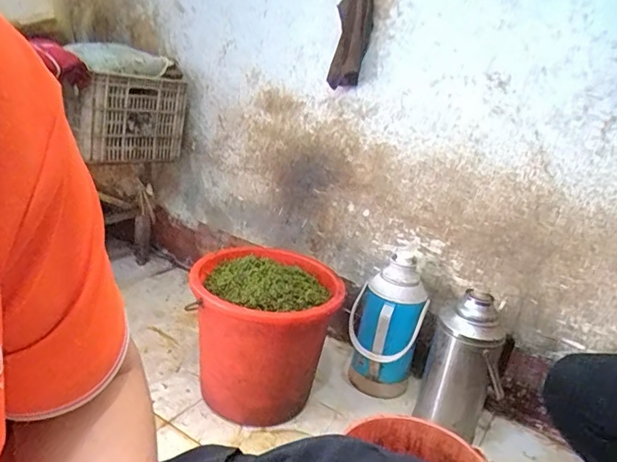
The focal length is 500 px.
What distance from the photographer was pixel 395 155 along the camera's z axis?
125.8 cm

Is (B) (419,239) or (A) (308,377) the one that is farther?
(B) (419,239)

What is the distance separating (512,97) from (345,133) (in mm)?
408

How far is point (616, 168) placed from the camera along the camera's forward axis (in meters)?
1.135

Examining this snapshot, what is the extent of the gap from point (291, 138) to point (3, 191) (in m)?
1.212

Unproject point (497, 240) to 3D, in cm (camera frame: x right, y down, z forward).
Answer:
(46.4, 2.2, 121.8)

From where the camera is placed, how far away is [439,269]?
4.265 ft

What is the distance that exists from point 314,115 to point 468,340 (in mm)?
686

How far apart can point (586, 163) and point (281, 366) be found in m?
0.839

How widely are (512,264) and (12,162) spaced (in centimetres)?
118.5

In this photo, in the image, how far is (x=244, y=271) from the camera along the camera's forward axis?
111.6 centimetres

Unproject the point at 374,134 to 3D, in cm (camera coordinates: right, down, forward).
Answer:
(16.7, -24.7, 126.8)

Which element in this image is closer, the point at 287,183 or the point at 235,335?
the point at 235,335

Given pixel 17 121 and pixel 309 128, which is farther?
pixel 309 128

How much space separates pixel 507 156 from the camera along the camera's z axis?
1159 mm

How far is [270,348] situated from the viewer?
3.416 feet

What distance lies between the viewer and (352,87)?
48.14 inches

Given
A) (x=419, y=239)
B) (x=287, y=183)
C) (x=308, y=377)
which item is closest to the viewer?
(x=308, y=377)

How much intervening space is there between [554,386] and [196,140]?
1.202 metres

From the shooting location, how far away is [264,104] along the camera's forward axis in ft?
4.613

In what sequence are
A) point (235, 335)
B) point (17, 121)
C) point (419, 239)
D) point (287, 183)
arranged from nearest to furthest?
1. point (17, 121)
2. point (235, 335)
3. point (419, 239)
4. point (287, 183)

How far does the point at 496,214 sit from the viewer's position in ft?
3.971

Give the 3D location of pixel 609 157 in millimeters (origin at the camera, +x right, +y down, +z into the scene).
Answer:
(702, -170, 1159)
